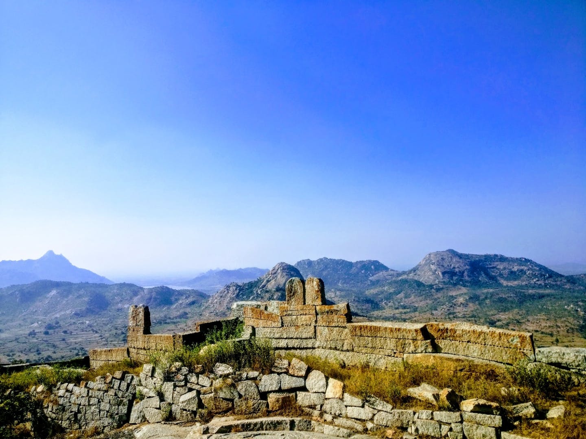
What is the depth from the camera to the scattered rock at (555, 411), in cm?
527.1
